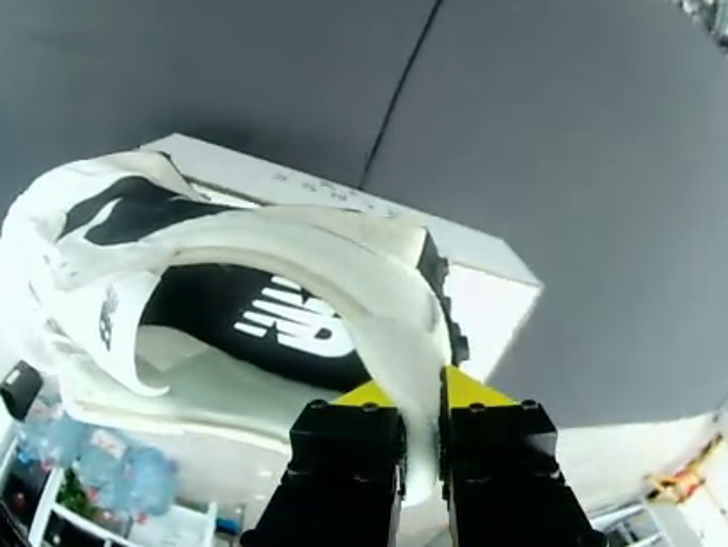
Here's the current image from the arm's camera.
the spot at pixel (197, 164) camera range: 28.2 cm
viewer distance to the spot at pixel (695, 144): 33.7 cm
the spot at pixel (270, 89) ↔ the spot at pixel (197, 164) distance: 10.1 cm
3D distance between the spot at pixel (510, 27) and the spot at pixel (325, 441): 37.2 cm
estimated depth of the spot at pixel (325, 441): 8.2 cm
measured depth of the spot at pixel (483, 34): 29.0 cm
